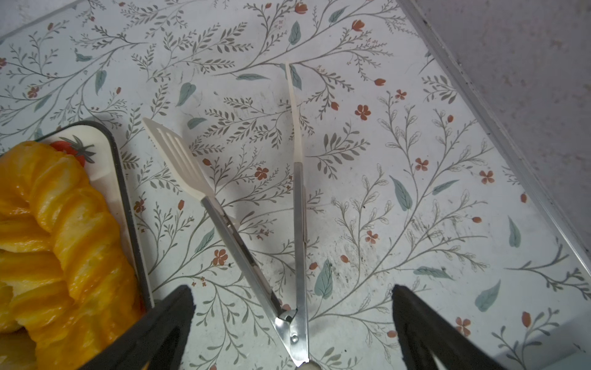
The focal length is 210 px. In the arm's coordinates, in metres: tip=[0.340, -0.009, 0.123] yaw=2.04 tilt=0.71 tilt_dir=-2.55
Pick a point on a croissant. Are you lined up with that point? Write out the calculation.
Croissant: at (66, 270)
Where the gripper would land if it went straight down: (301, 269)
Offset right in the image ≈ -0.203 m
Offset up in the image ≈ -0.001 m
Image right, in the arm's axes = (cos(yaw), sin(yaw)) = (cos(2.04), sin(2.04)) = (-0.452, 0.892)
Image up, in the arm's axes = (-sin(yaw), cos(yaw)) = (-0.892, -0.452)
Move = offset right · image right + offset up · image up = -0.203 · (-0.452, 0.892) + (-0.001) · (-0.892, -0.452) = (0.093, -0.181) m
Goal = tip + move = (0.340, -0.009) + (0.093, -0.181) = (0.433, -0.190) m
Distance to move = √(0.093² + (-0.181)²) = 0.203 m
Lined up (within 0.02 m)? 0.203 ≥ 0.02, so no
